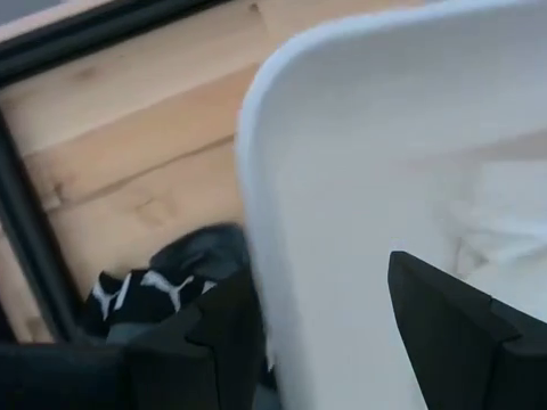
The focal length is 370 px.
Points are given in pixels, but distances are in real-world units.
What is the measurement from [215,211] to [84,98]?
0.442 feet

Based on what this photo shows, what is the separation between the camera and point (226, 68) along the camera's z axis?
11.71 inches

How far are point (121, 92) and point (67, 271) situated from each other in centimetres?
14.5

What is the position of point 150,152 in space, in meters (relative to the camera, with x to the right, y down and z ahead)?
(-0.096, -0.042, 0.298)

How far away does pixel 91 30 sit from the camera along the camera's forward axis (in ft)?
0.946

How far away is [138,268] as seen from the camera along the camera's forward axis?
0.296 m

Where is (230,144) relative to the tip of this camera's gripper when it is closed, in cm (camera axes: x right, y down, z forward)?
(-5.2, -6.9, 18.9)

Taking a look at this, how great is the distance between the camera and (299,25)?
0.974 ft

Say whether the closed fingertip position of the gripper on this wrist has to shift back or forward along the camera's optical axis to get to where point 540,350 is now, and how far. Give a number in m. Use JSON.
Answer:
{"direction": "back", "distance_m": 0.056}

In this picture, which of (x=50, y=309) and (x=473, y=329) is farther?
(x=50, y=309)

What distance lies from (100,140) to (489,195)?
0.987ft

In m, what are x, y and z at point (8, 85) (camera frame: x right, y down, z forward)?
(-0.204, -0.092, 0.299)

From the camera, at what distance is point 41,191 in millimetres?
298

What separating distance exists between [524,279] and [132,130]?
31.7 cm

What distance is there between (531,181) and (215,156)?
24.1 cm

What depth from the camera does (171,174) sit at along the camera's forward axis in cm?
29.7

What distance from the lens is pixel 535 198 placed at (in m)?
0.258

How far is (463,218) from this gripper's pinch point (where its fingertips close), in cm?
20.0

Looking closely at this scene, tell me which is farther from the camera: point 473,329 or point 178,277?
point 178,277

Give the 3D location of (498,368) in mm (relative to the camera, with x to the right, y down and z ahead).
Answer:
(35, 26, 55)

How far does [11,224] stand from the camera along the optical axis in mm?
280

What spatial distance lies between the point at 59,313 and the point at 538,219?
36.1 centimetres

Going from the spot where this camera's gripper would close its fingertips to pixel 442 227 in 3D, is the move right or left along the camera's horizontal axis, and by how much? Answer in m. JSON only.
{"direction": "right", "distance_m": 0.108}

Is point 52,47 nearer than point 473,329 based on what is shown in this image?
No

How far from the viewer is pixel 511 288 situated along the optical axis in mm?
253
